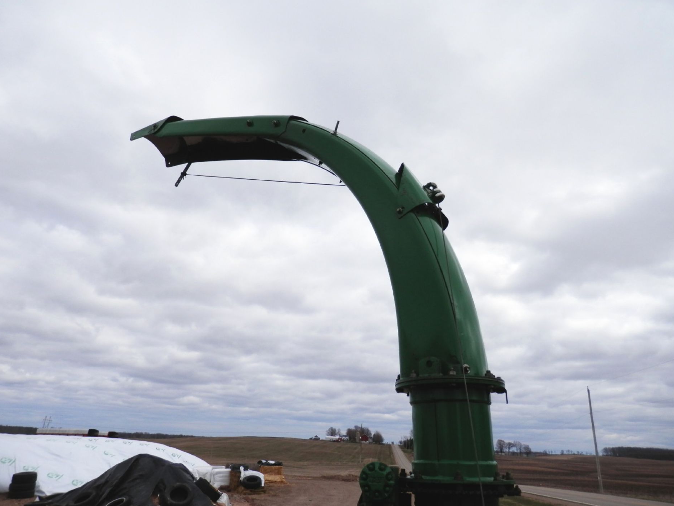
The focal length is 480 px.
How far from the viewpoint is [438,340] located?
3544mm

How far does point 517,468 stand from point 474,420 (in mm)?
71199

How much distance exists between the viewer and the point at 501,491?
3269 millimetres

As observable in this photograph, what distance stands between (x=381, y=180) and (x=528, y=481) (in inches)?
1897

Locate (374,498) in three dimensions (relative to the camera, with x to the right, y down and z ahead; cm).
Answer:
(26, 171, 336)

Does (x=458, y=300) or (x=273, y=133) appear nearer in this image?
(x=458, y=300)

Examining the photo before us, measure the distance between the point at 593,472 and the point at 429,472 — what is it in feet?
237

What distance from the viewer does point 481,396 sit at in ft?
11.3

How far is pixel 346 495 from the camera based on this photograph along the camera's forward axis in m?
19.6

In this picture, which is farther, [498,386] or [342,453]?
[342,453]

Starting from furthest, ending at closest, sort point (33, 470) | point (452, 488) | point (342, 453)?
point (342, 453) → point (33, 470) → point (452, 488)

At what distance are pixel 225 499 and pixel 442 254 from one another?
12.8m

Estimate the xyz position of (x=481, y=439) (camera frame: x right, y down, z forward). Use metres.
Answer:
(1.02, 1.31, 3.38)

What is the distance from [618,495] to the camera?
1355 inches

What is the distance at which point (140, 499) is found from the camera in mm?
11631

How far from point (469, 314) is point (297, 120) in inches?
111

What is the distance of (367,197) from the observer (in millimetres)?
4360

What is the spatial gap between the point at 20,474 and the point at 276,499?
8.02m

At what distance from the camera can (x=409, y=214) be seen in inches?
160

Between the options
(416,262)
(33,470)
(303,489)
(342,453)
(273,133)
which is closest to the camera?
(416,262)

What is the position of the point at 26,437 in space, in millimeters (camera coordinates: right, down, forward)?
(-10502, 6244, 16363)

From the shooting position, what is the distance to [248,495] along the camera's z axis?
56.9 feet

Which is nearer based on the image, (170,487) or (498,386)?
(498,386)
